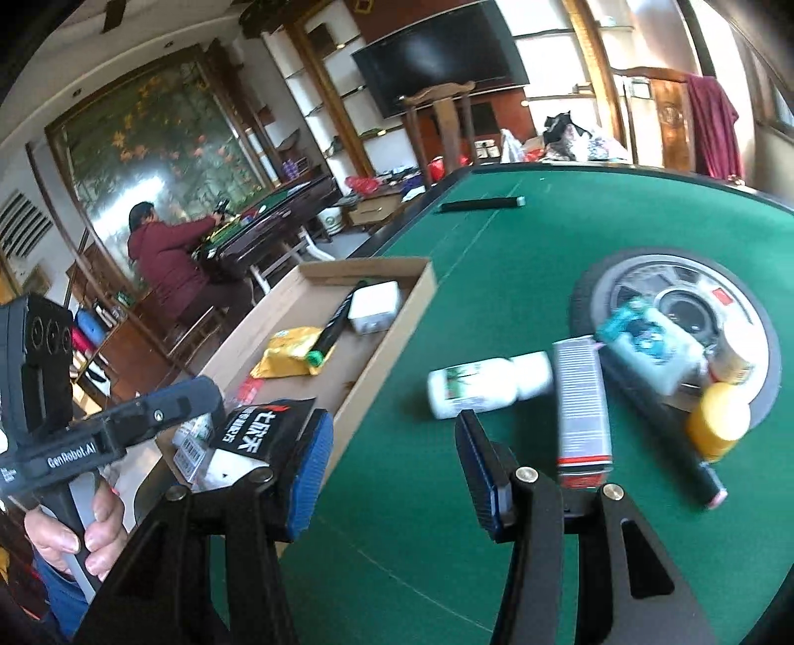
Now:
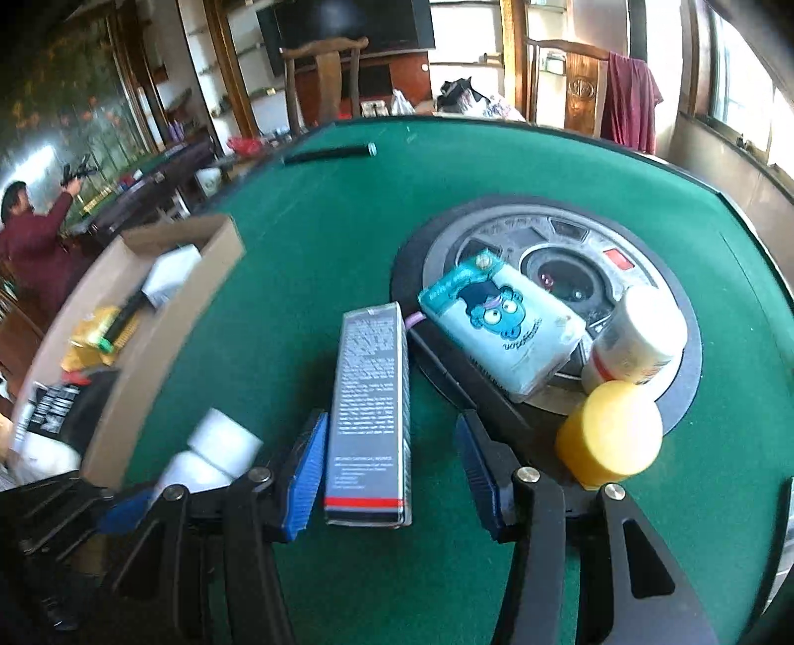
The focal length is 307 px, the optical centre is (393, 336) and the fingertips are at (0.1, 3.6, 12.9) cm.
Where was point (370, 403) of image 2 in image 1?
[582, 399]
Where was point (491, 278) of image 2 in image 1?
[643, 316]
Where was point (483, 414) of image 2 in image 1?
[645, 409]
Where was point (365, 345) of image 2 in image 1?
[573, 363]
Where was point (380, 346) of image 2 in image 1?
[583, 363]
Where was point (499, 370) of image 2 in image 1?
[653, 380]
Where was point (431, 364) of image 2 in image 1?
[610, 377]
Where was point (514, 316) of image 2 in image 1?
[659, 344]
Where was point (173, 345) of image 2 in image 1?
[389, 363]
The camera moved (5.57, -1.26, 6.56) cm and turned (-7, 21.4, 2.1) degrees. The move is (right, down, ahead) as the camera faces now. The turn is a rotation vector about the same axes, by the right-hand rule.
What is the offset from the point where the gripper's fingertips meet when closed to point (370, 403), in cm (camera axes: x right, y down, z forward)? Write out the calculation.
Same point in image 1: (582, 399)
Lens distortion: too large to triangulate
Depth by eye: about 11.1 cm
Right of the camera = (x - centre x) * depth / focal length = (370 - 393) * 11.1 / 307 = -0.8 cm
Down from the camera = (y - centre y) * depth / focal length = (403 - 336) * 11.1 / 307 = 2.4 cm
From the fingertips = (right, down, depth) - fingertips = (-0.8, 2.4, 11.1) - (0.1, 3.6, 12.9) = (-0.9, -1.2, -1.8) cm
If I closed now, would that point be between the fingertips? maybe
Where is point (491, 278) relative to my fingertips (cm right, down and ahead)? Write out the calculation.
Same point in image 1: (643, 316)
Lens distortion: too large to triangulate
Depth by eye: about 15.3 cm
Right of the camera: about 5.1 cm
Down from the camera: about -3.1 cm
From the fingertips = (right, down, depth) - fingertips = (5.1, -3.1, 15.3) - (0.1, 3.6, 12.9) = (5.0, -6.7, 2.4) cm
If I closed now, would that point be between the fingertips? no
